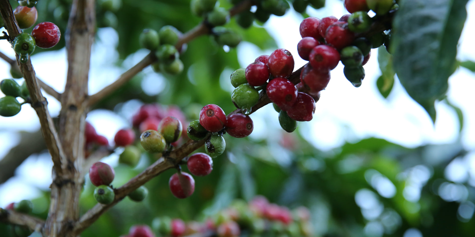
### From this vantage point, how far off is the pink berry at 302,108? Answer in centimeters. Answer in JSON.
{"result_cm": 24.0}

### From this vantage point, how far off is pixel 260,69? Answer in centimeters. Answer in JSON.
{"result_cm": 24.1}

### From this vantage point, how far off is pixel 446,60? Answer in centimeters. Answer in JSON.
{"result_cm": 21.0}

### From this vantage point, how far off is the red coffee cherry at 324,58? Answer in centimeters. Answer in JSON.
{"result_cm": 22.2}

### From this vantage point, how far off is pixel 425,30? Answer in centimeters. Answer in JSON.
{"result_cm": 21.4}

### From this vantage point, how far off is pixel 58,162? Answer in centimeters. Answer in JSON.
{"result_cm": 28.8}

